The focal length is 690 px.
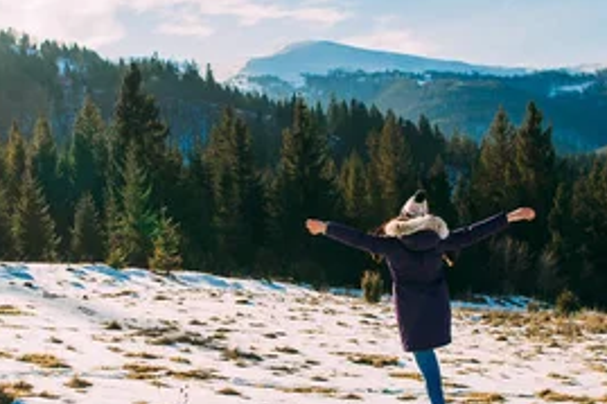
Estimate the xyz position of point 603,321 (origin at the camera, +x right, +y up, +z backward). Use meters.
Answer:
(9.09, -3.72, -21.60)

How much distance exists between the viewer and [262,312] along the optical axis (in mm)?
18643

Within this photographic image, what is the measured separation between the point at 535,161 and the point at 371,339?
50587mm

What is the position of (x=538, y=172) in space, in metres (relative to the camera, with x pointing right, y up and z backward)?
(20.06, 2.25, -62.35)

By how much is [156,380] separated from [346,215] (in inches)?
1882

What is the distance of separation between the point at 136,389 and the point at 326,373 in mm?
3759

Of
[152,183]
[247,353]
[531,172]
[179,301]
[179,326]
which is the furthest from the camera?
[531,172]

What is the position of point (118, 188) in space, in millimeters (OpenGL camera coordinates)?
(-13226, 896, -48712)

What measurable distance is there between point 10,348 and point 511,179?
57.0m

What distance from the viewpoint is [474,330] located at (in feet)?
63.2

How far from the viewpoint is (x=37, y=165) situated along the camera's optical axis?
3013 inches

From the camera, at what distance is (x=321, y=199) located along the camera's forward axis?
53284 mm

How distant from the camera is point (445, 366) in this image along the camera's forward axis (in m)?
12.7

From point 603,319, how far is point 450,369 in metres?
12.3

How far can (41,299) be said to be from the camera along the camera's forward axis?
1633 cm

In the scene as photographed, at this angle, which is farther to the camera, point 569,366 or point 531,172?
point 531,172

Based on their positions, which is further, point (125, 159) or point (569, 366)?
point (125, 159)

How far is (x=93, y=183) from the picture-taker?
77370mm

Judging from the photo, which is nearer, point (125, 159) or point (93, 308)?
point (93, 308)

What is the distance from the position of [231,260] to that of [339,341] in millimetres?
36097

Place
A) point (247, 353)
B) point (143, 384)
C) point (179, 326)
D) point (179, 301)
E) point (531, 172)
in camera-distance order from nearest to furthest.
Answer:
point (143, 384) < point (247, 353) < point (179, 326) < point (179, 301) < point (531, 172)

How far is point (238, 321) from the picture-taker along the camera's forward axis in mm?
16500

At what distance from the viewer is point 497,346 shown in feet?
52.7
